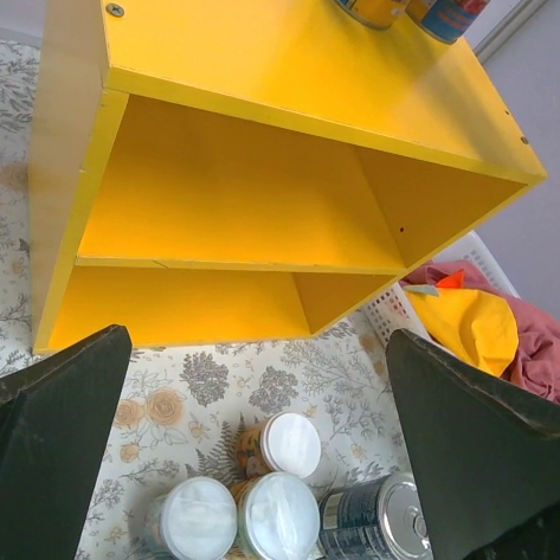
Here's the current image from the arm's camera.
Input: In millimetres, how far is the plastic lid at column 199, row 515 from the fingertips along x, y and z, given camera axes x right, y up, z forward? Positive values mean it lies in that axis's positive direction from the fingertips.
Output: (-51, -178, 236)
